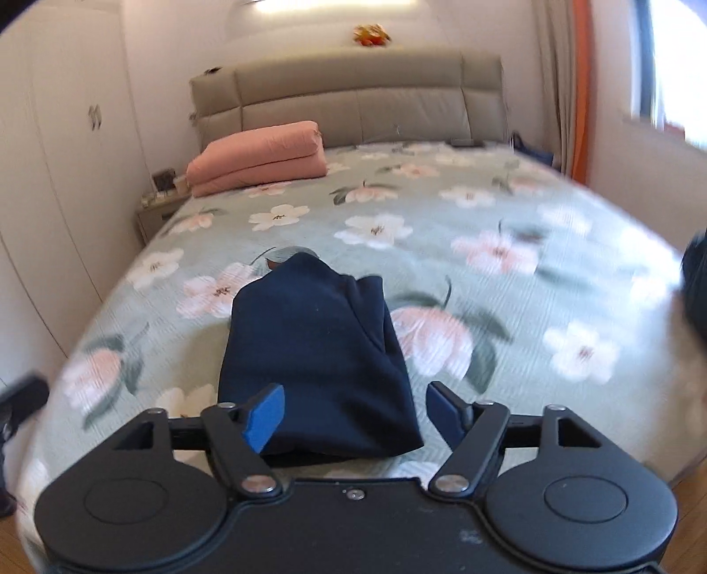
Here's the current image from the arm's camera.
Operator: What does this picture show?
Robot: It shows a black two-fingered gripper in front of a folded dark navy garment on a flower-patterned bed in a bedroom.
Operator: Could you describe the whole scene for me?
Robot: A bed with a pale green floral cover and a padded beige headboard fills most of a bedroom. A folded dark navy garment lies near the front of the bed, and a folded pink quilt sits by the headboard on the left. White wardrobe doors line the left side, a window is on the right, and a black gripper is in the foreground.
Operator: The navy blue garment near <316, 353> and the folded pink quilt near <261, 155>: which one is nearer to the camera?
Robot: the navy blue garment
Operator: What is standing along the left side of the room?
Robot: A white wardrobe
